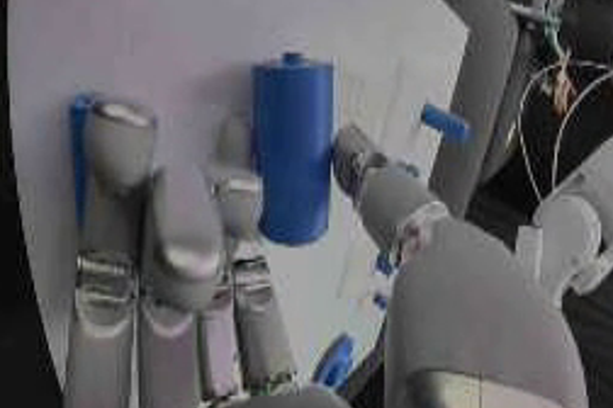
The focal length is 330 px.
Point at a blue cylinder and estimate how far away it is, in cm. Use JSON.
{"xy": [290, 93], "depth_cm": 11.9}
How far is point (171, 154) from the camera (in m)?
0.12
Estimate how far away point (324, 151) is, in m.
0.13
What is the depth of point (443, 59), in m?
0.28
